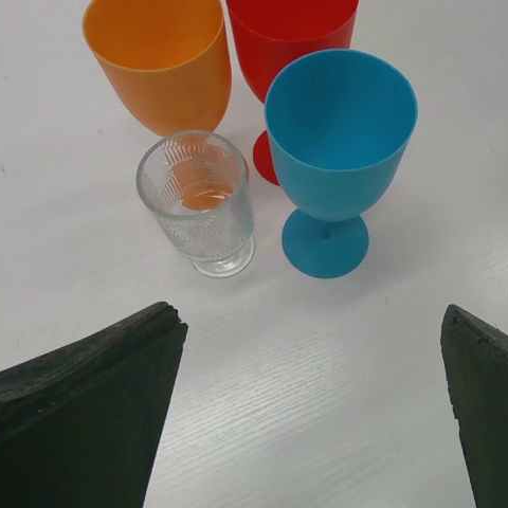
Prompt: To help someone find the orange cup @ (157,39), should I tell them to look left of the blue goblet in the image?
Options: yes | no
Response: yes

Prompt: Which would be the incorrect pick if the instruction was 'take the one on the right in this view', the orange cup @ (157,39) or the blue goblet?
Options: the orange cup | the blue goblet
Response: the orange cup

